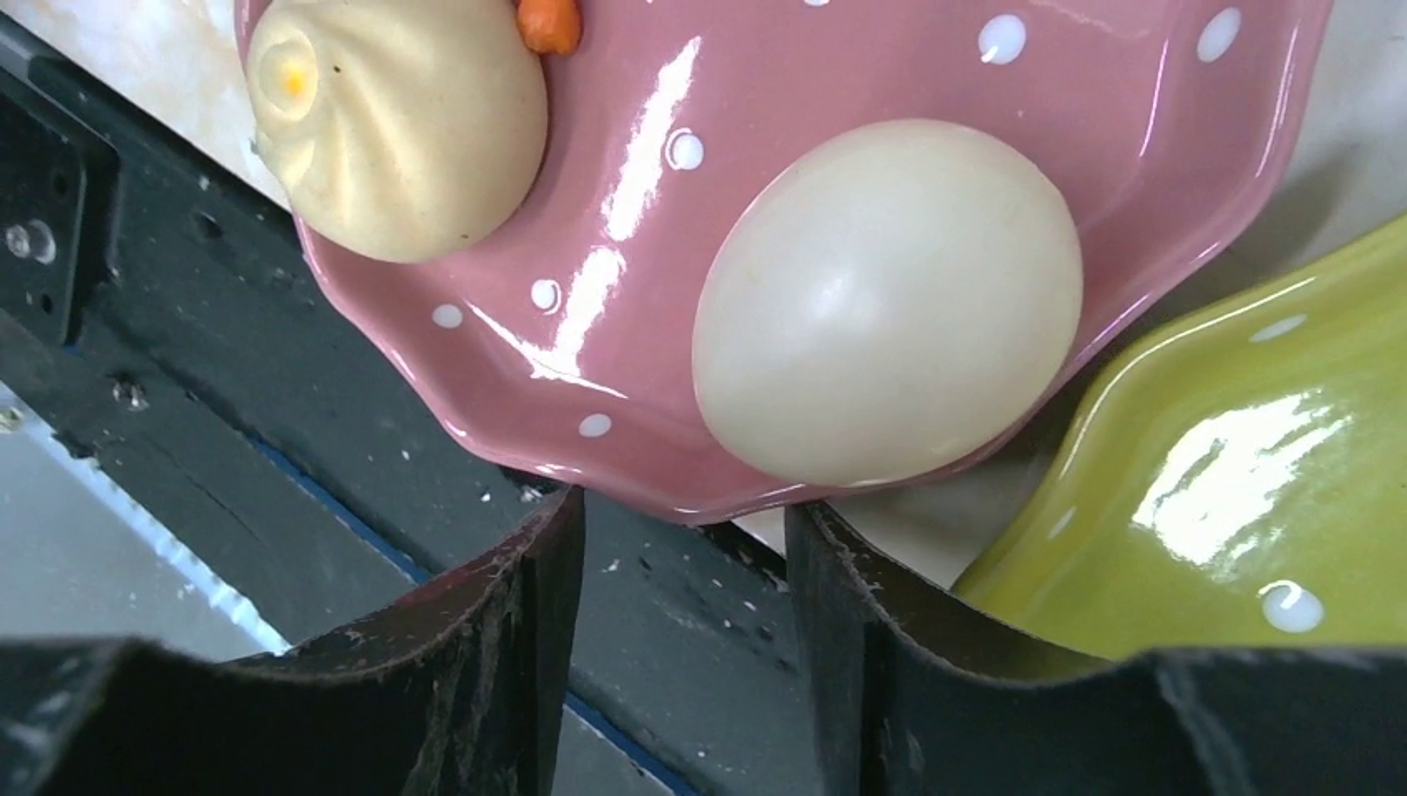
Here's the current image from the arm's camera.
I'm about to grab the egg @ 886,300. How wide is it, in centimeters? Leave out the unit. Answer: 5.2
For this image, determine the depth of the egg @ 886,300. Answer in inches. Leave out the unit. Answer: 3.5
